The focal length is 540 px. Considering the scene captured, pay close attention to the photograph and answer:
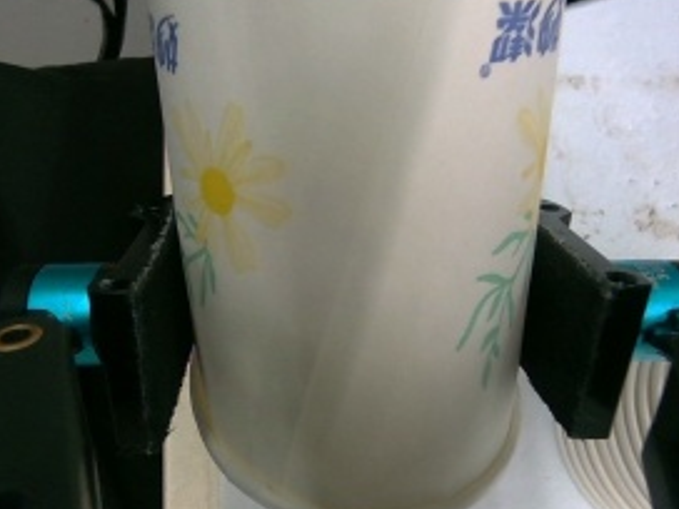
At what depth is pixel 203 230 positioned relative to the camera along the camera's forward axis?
0.262ft

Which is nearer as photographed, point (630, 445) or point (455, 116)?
point (455, 116)

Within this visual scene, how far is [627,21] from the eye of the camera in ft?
0.859

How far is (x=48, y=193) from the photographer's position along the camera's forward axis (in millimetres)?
298

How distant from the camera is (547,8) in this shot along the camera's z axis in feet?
0.233

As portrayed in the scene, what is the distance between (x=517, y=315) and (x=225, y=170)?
52 millimetres

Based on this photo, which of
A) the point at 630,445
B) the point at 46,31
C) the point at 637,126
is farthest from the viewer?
the point at 46,31

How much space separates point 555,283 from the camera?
89mm

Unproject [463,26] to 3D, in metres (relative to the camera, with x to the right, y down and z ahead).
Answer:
(0.014, -0.027, 0.065)

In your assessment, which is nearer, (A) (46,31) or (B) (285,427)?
(B) (285,427)

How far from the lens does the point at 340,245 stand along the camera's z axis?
7.3 centimetres

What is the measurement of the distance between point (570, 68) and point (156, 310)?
0.227 m

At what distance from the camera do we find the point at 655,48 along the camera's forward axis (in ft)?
0.846

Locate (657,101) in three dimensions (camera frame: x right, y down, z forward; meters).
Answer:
(0.139, -0.067, 0.247)

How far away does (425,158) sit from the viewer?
0.229 feet

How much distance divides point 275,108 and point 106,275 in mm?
35

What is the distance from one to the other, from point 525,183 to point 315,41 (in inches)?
1.45

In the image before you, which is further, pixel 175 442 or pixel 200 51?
pixel 175 442

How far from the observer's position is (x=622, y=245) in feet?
0.714

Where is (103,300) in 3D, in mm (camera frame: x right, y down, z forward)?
(-33, 6, 73)

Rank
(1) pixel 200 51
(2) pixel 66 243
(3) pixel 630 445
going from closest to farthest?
(1) pixel 200 51
(3) pixel 630 445
(2) pixel 66 243

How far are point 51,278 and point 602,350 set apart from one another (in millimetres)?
80

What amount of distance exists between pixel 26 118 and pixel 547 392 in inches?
12.72
